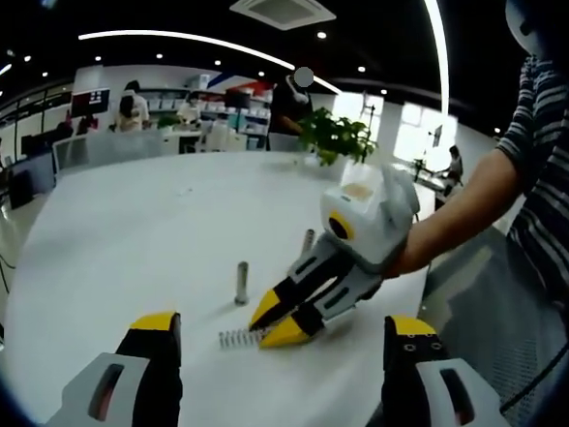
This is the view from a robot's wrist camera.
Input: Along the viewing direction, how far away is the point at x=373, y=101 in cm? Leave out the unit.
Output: 432.8
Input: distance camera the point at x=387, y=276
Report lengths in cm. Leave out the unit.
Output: 17.7
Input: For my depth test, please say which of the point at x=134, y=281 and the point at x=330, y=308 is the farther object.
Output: point at x=134, y=281
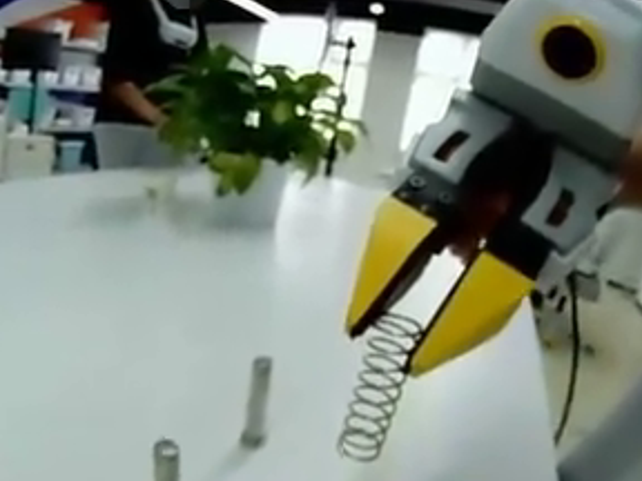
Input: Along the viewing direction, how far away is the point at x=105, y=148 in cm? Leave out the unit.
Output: 132.3
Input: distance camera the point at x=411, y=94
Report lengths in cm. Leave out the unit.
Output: 489.5
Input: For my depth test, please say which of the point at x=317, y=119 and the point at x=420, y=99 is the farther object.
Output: point at x=420, y=99
